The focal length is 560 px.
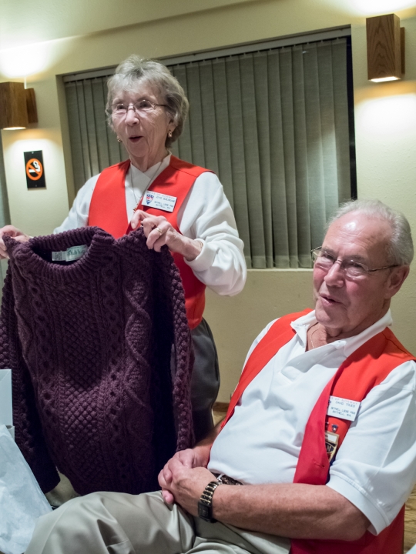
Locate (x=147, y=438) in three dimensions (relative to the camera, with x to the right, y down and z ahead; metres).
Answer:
(-0.16, 0.44, 1.52)

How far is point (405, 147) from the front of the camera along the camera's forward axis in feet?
10.1

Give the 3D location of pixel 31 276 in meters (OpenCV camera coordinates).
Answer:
(-0.46, 0.00, 1.47)

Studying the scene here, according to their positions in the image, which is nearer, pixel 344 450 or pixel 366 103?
pixel 344 450

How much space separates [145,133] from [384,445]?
120cm

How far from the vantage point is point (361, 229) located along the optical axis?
1.46 meters

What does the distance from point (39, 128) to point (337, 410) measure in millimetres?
3445

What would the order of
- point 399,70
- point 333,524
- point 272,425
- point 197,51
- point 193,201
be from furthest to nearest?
point 197,51 > point 399,70 > point 193,201 > point 272,425 > point 333,524

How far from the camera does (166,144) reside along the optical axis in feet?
6.63

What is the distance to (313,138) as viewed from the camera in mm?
3453

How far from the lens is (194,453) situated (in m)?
1.49

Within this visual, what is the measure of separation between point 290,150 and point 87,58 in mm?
1539

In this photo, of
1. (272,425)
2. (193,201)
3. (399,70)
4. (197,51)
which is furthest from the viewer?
(197,51)

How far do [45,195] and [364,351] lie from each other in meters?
3.26

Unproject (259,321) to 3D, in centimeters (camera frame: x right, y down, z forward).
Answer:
(34, 29, 370)

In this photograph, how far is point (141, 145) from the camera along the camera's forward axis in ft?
6.14

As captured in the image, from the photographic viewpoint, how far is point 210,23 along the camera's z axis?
3443 mm

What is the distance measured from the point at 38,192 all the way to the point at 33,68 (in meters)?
0.88

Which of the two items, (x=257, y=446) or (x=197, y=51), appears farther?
(x=197, y=51)

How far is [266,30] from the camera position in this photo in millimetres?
3309

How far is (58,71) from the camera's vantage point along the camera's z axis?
393 centimetres

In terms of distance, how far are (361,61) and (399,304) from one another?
1379mm

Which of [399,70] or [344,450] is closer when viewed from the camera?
[344,450]
